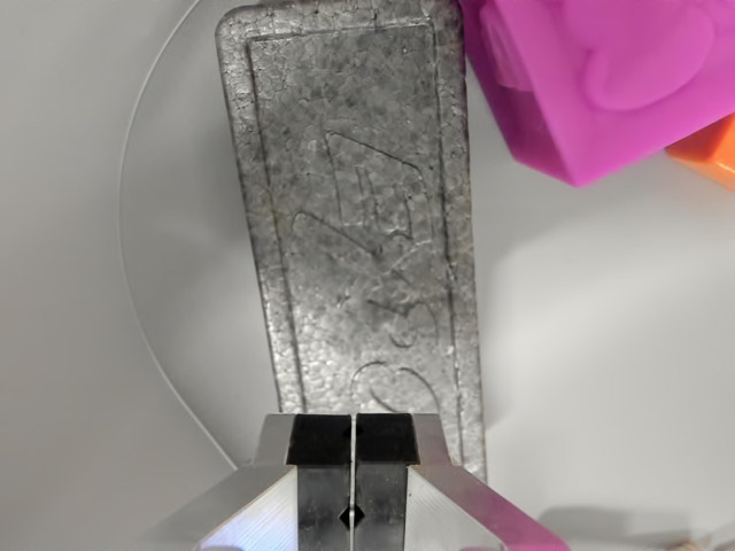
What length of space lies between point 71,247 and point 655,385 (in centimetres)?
16.7

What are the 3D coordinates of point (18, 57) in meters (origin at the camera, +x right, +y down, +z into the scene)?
(-0.084, -0.052, 0.138)

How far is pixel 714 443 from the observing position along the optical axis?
17.8cm

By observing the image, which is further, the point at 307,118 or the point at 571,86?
the point at 307,118

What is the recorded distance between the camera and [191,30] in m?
0.136

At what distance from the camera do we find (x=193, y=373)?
0.160 metres

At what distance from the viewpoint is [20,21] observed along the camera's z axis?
0.136 metres

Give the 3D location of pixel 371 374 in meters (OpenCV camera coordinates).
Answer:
(-0.001, 0.024, 0.144)

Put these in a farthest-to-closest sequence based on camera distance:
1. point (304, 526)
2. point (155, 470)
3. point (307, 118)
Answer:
1. point (155, 470)
2. point (307, 118)
3. point (304, 526)

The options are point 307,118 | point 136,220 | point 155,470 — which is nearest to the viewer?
point 307,118

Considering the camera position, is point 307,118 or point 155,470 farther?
point 155,470

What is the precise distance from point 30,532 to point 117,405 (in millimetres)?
56

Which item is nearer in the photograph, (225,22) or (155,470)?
(225,22)

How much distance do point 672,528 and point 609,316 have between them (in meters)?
0.077

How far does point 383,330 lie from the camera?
14.1cm

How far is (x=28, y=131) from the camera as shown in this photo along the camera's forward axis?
14.3cm

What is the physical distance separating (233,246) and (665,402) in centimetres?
13.3

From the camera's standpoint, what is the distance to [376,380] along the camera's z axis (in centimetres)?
14.5

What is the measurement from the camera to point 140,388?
16.3 cm

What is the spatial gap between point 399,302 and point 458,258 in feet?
0.058

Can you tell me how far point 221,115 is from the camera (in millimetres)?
144

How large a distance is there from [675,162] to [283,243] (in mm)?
105

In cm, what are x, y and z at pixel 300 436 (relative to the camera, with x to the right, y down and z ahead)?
(-1.4, 2.9, 10.7)
